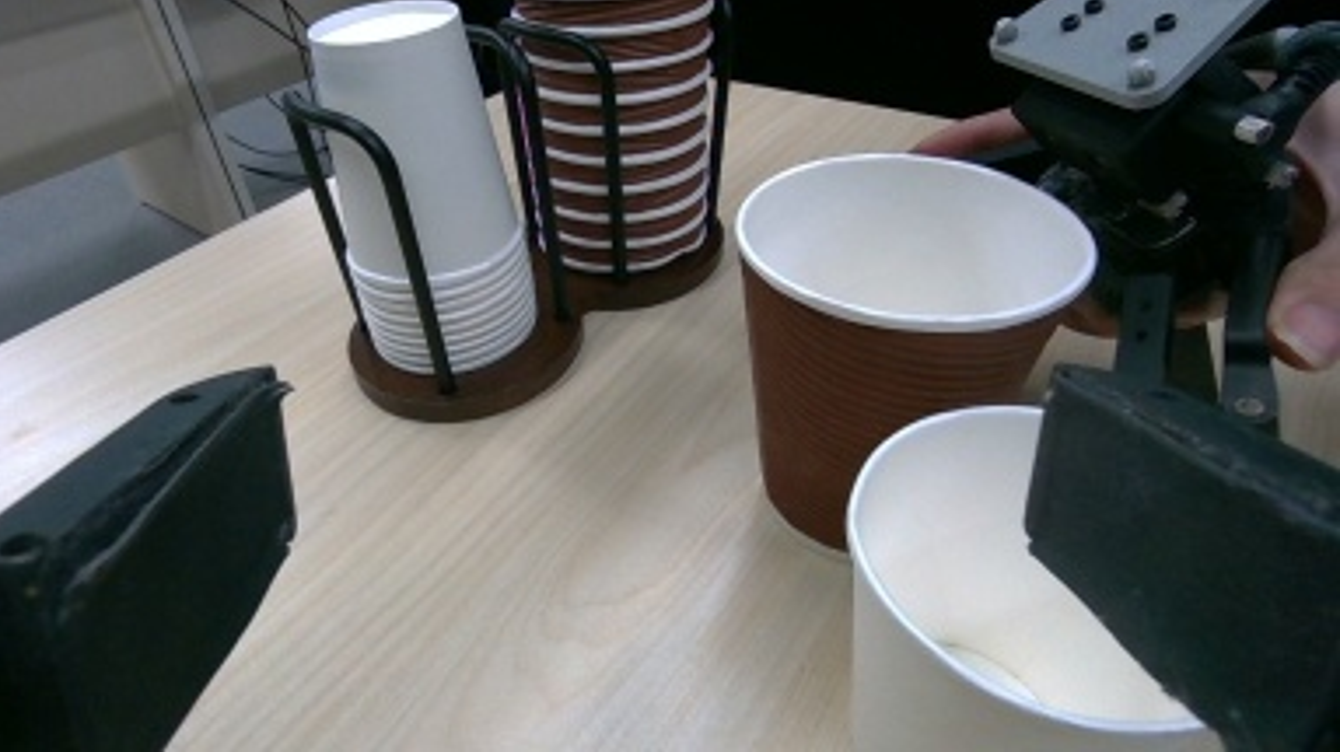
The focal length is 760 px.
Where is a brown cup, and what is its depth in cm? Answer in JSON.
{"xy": [886, 369], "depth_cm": 18.5}
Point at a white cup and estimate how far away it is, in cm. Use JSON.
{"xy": [960, 610], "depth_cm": 21.0}
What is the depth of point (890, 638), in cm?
14.3
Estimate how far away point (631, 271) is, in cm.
36.4
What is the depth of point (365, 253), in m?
0.295
